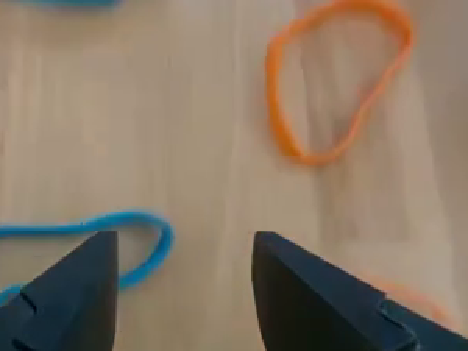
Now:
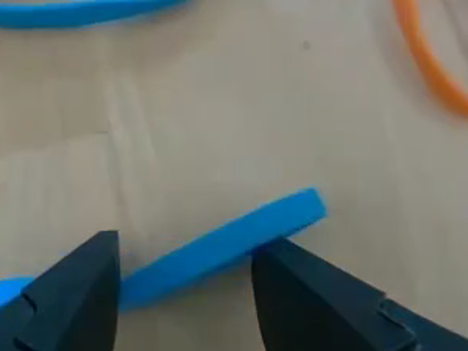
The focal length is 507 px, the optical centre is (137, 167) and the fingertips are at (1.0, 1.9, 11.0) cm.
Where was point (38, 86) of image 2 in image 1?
out of view
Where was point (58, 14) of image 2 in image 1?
out of view
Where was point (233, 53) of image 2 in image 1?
[128, 58]
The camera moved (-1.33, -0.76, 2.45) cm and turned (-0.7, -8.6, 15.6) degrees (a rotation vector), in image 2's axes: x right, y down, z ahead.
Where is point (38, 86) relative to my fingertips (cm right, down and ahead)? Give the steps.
In image 1: out of view, so can't triangulate
Depth: about 12.6 cm
Right of the camera = (x - centre x) * depth / focal length = (38 - 137) * 12.6 / 507 = -2.5 cm
Down from the camera = (y - centre y) * depth / focal length = (86 - 167) * 12.6 / 507 = -2.0 cm
Offset = (right, down, depth) - fingertips = (-2.5, -2.0, 12.6) - (1.0, 1.9, 11.0) = (-3.5, -3.9, 1.6) cm
Between the fingers? no
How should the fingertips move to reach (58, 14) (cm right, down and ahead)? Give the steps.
In image 1: out of view, so can't triangulate
Depth: about 12.8 cm
Right of the camera = (x - centre x) * depth / focal length = (58 - 137) * 12.8 / 507 = -2.0 cm
Down from the camera = (y - centre y) * depth / focal length = (14 - 167) * 12.8 / 507 = -3.9 cm
Offset = (right, down, depth) - fingertips = (-2.0, -3.9, 12.8) - (1.0, 1.9, 11.0) = (-3.0, -5.8, 1.8) cm
Between the fingers? no
